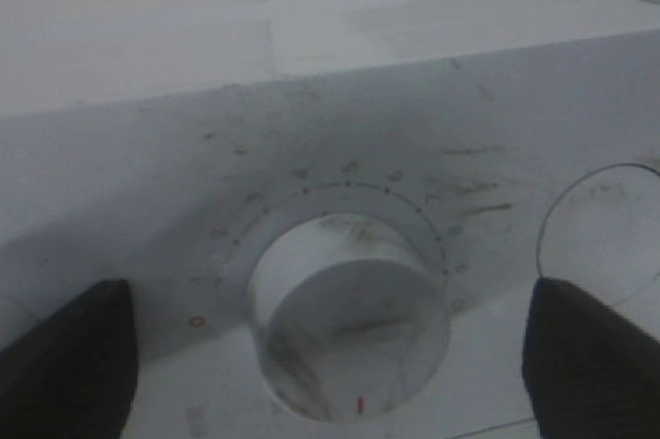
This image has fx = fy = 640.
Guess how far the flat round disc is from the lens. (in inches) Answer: 5.7
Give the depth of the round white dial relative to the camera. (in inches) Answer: 4.6
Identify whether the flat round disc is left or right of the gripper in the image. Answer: right
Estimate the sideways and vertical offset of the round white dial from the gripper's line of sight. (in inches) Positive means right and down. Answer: (0.2, -0.2)
